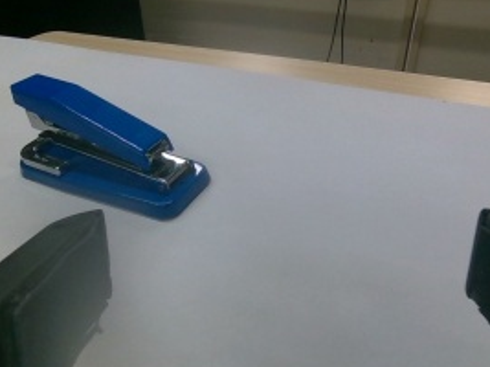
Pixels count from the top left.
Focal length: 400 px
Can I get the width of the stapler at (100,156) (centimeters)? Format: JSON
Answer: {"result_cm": 5.9}
